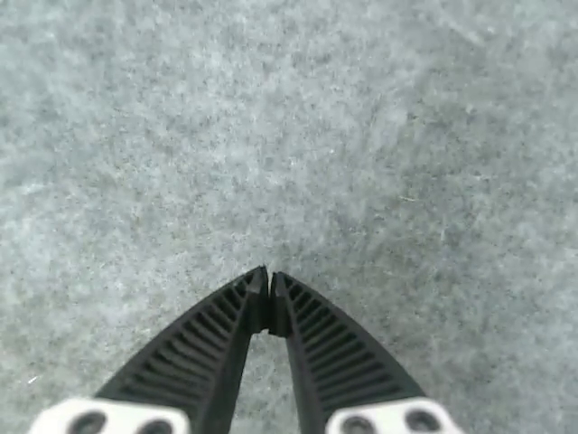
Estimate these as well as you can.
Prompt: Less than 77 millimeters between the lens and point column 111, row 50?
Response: Nope.

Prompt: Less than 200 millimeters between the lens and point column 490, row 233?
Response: Yep.

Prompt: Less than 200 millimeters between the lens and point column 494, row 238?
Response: Yep.

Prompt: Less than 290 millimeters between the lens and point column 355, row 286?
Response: Yep.

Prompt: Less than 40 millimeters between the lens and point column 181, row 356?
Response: Nope.

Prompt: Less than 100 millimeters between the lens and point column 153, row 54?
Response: Nope.

